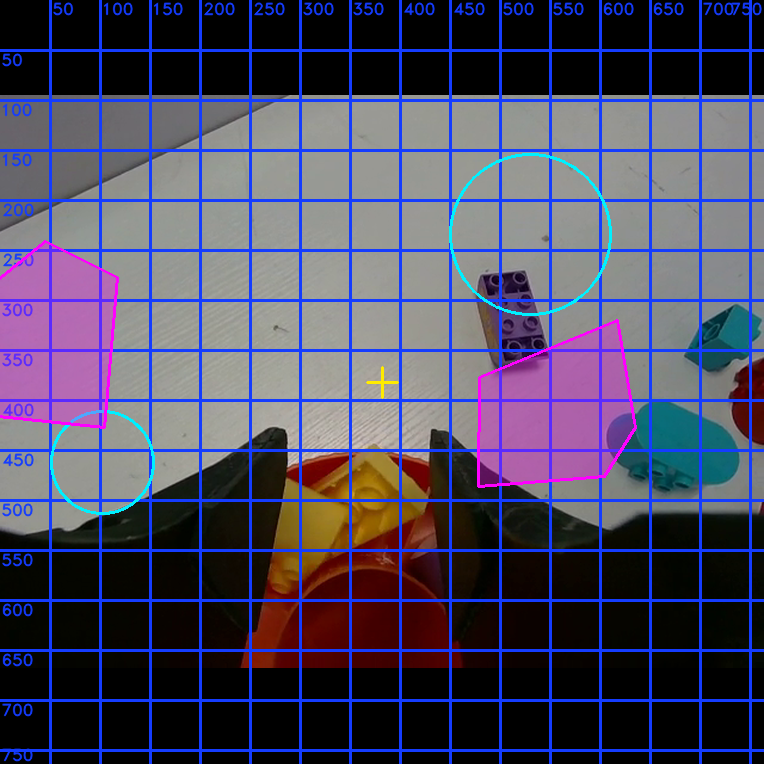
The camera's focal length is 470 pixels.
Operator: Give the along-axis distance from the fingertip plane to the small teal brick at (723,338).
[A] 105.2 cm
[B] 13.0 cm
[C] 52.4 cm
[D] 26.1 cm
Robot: B
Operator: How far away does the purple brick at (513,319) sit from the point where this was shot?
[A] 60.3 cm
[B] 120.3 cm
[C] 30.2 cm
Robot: C
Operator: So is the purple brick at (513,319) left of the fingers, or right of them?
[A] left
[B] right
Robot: B
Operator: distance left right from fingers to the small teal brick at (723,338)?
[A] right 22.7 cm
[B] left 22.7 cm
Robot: A
